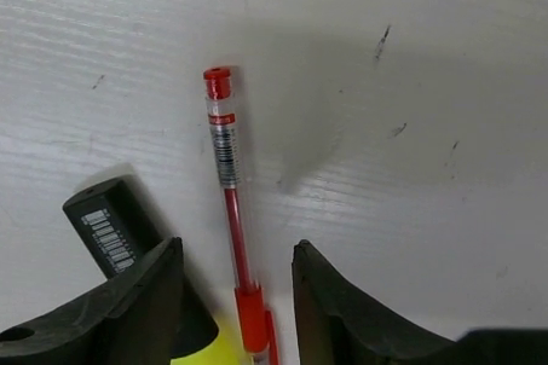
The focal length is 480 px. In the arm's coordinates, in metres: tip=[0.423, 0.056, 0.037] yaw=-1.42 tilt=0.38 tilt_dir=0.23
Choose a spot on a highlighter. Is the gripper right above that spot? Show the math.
Highlighter: at (119, 231)
Spot straight below the gripper: (240, 218)
Offset right in the image ≈ -0.041 m
Offset up in the image ≈ -0.002 m
Image right, in the arm's axes = (cos(yaw), sin(yaw)) = (cos(-1.42), sin(-1.42)) = (0.150, -0.989)
Image up, in the arm's axes = (-sin(yaw), cos(yaw)) = (0.989, 0.150)
Move = offset right × image right + offset up × image up = -0.041 × (0.150, -0.989) + (-0.002) × (0.989, 0.150) = (-0.008, 0.040) m
New position = tip + move = (0.423, 0.056) + (-0.008, 0.040) = (0.415, 0.096) m
Distance to move = √((-0.008)² + 0.040²) = 0.041 m
Lined up (within 0.02 m)? 0.041 ≥ 0.02, so no
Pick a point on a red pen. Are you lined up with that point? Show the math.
Red pen: at (226, 160)
Spot straight below the gripper: (240, 218)
Offset right in the image ≈ -0.004 m
Offset up in the image ≈ 0.023 m
Image right, in the arm's axes = (cos(yaw), sin(yaw)) = (cos(-1.42), sin(-1.42)) = (0.150, -0.989)
Image up, in the arm's axes = (-sin(yaw), cos(yaw)) = (0.989, 0.150)
Move = offset right × image right + offset up × image up = -0.004 × (0.150, -0.989) + 0.023 × (0.989, 0.150) = (0.022, 0.007) m
New position = tip + move = (0.423, 0.056) + (0.022, 0.007) = (0.445, 0.063) m
Distance to move = √(0.022² + 0.007²) = 0.023 m
Lined up (within 0.02 m)? 0.023 ≥ 0.02, so no
